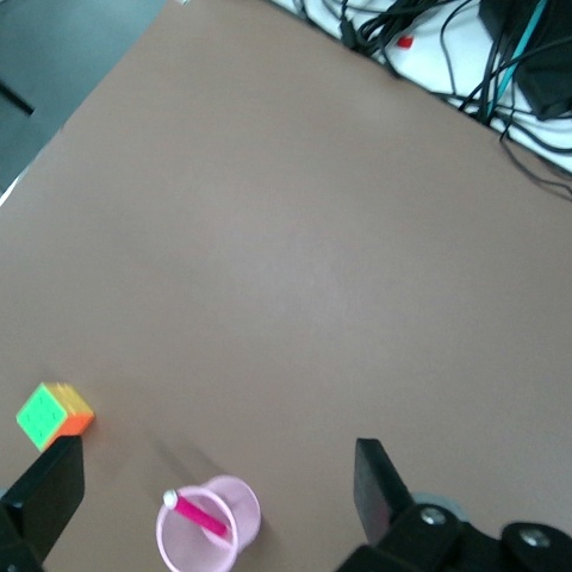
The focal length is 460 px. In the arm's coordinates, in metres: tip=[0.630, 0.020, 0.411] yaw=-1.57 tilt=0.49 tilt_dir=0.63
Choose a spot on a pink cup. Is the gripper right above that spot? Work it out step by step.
Pink cup: pixel (191, 548)
Spot straight below the gripper: (348, 441)
Offset right in the image ~ -0.179 m
Offset up in the image ~ -0.112 m
Image right, in the arm's axes = (cos(yaw), sin(yaw)) = (cos(-1.57), sin(-1.57)) = (0.001, -1.000)
Image up, in the arm's axes = (-sin(yaw), cos(yaw)) = (1.000, 0.001)
Move = offset right * image right + offset up * image up = -0.179 * (0.001, -1.000) + (-0.112) * (1.000, 0.001) = (-0.112, 0.179) m
Target = tip + move = (0.630, 0.020) + (-0.112, 0.179) = (0.518, 0.199) m
Length of the move = sqrt((-0.112)**2 + 0.179**2) = 0.211 m
Lined up (within 0.02 m)? 0.211 >= 0.02, so no
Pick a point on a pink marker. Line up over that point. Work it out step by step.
Pink marker: pixel (175, 503)
Spot straight below the gripper: (348, 441)
Offset right in the image ~ -0.168 m
Offset up in the image ~ -0.056 m
Image right, in the arm's axes = (cos(yaw), sin(yaw)) = (cos(-1.57), sin(-1.57)) = (0.001, -1.000)
Image up, in the arm's axes = (-sin(yaw), cos(yaw)) = (1.000, 0.001)
Move = offset right * image right + offset up * image up = -0.168 * (0.001, -1.000) + (-0.056) * (1.000, 0.001) = (-0.056, 0.168) m
Target = tip + move = (0.630, 0.020) + (-0.056, 0.168) = (0.574, 0.188) m
Length of the move = sqrt((-0.056)**2 + 0.168**2) = 0.177 m
Already lined up (within 0.02 m)? 0.177 >= 0.02, so no
